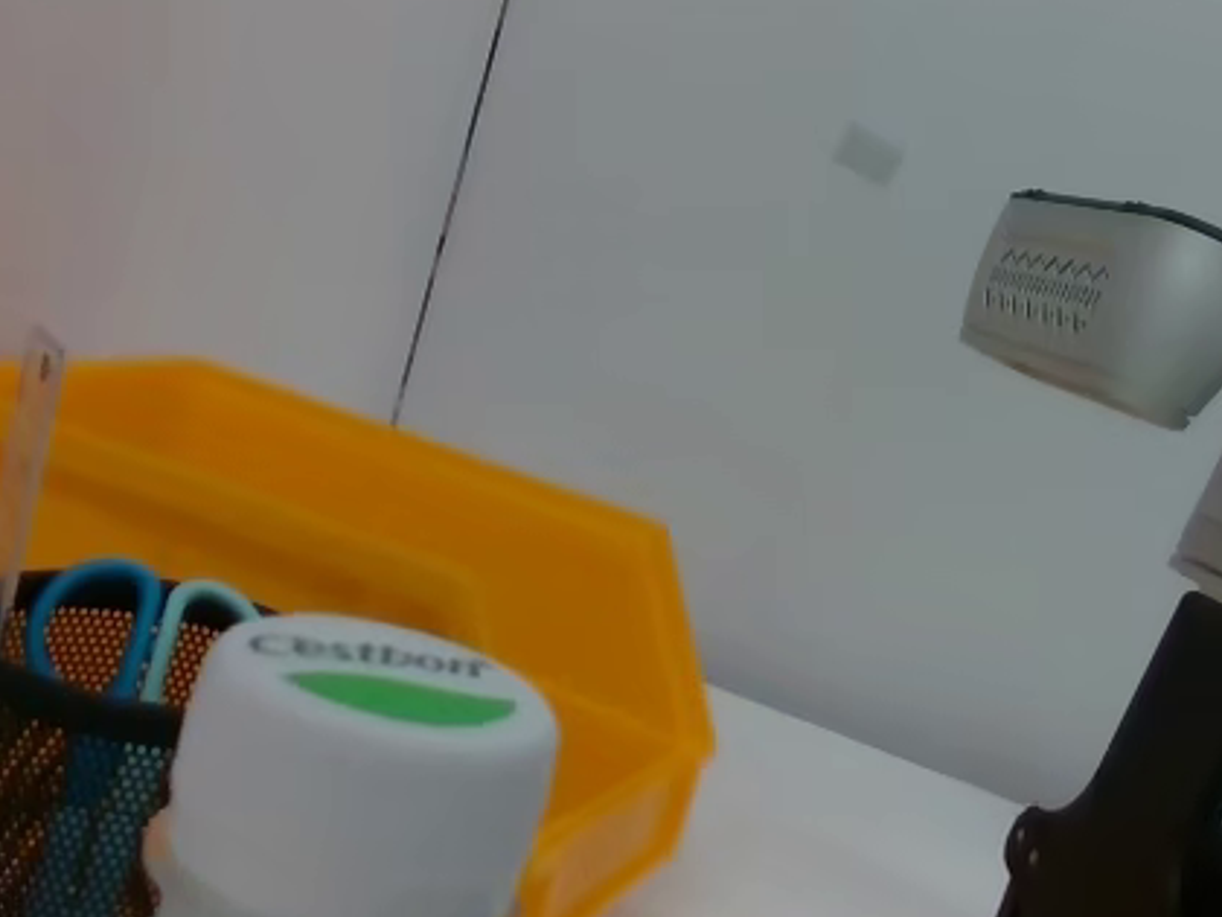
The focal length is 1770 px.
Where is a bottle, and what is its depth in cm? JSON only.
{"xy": [359, 781], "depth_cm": 13.9}
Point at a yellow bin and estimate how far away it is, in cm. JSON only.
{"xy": [216, 493], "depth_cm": 44.6}
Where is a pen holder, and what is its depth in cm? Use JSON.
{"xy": [21, 883], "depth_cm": 35.2}
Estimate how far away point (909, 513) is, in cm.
84.1
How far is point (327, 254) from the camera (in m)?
0.802
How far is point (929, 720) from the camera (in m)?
0.840
